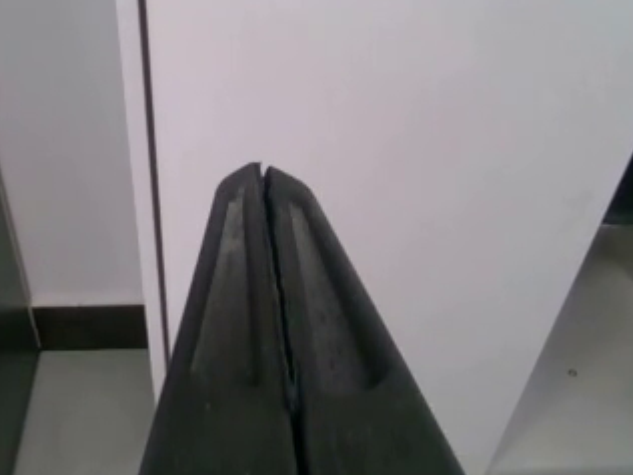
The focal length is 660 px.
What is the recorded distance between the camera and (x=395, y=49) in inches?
12.03

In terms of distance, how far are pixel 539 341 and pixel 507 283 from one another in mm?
63

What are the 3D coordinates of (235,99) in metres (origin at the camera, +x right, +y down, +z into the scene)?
(-0.039, -0.065, 0.310)

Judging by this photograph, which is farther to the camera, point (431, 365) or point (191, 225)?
point (431, 365)

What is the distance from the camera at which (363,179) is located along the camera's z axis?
0.351 meters

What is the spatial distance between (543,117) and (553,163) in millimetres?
30

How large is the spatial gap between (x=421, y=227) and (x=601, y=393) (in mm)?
368

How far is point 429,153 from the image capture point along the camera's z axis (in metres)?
0.346

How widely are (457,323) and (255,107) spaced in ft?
0.665

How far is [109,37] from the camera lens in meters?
0.554

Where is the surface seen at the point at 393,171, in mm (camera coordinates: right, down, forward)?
(37, -34, 350)

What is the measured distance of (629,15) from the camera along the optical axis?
31.3 centimetres

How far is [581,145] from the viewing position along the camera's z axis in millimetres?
357

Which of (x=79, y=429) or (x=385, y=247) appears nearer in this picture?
(x=385, y=247)

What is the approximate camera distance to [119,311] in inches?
30.00

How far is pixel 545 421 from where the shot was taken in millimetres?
626

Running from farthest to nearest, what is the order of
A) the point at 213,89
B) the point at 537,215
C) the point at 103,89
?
the point at 103,89 → the point at 537,215 → the point at 213,89

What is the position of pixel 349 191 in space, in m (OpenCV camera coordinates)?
(0.015, -0.025, 0.355)

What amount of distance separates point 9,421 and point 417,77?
55.2 cm

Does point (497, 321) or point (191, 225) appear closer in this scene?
point (191, 225)

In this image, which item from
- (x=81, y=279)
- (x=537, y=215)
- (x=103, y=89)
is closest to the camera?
(x=537, y=215)

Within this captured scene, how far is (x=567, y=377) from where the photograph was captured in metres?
0.663

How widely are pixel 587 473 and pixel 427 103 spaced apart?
41.5 centimetres
